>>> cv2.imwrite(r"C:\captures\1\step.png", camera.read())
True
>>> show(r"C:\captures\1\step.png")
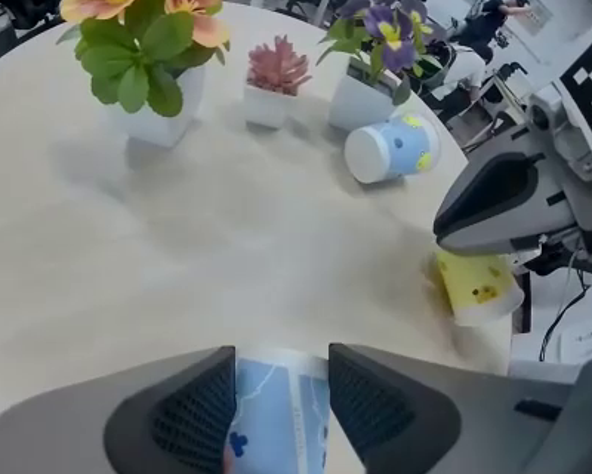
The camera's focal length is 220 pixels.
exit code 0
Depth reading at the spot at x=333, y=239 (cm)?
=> 19 centimeters
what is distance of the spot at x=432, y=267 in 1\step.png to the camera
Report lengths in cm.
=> 22 centimeters
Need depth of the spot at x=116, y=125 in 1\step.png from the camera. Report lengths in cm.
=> 17 centimeters
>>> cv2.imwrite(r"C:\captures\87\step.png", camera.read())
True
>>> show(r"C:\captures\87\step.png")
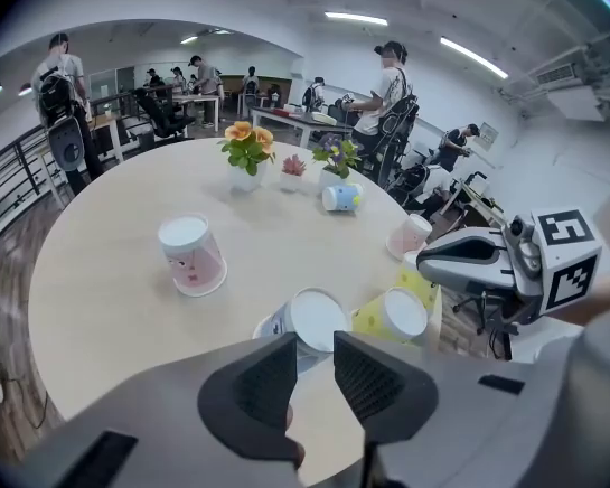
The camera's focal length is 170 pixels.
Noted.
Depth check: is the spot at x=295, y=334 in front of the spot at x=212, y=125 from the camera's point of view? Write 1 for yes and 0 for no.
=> 1
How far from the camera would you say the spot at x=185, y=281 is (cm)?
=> 17 centimeters
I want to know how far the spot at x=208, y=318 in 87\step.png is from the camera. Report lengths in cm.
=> 17 centimeters
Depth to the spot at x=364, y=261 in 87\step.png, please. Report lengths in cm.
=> 30 centimeters
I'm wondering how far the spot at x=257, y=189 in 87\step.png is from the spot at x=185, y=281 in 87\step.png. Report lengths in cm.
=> 28 centimeters
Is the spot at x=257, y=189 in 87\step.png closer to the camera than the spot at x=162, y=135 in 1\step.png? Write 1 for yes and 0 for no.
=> 0
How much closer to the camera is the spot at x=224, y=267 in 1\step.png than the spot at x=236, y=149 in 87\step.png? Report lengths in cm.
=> 13 centimeters
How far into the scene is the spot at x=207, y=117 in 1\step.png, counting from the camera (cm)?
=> 20 centimeters
